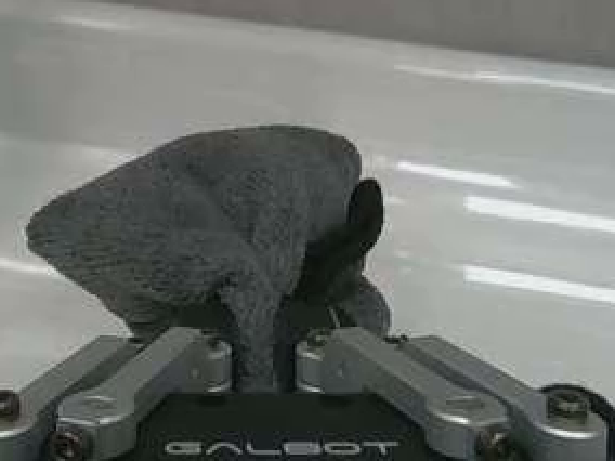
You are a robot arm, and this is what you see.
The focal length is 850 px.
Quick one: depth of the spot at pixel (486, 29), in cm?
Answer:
approx. 39.7 cm
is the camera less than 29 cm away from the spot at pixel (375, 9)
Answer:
no
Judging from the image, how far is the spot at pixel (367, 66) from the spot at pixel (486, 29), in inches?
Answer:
approx. 2.4 in
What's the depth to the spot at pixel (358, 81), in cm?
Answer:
approx. 38.7 cm
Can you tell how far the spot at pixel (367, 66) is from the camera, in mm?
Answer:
approx. 385 mm
